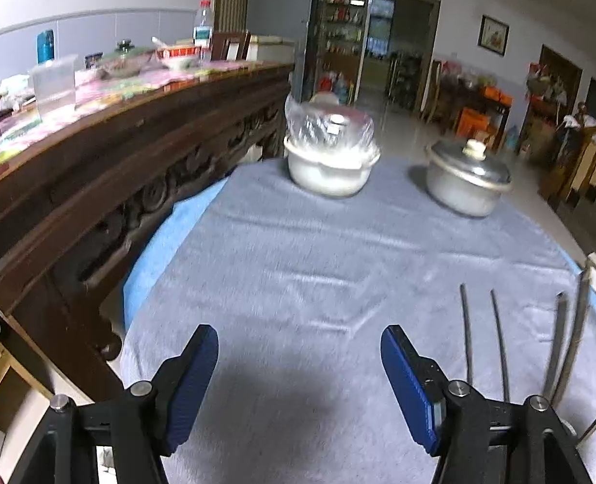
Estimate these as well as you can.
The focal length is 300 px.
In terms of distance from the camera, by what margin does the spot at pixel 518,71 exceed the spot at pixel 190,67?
Roughly 2470 mm.
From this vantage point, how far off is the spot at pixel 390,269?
Approximately 405 mm.
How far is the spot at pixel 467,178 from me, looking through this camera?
I'd say 491 mm.
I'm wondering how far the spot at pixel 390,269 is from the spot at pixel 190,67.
Roughly 662 mm.
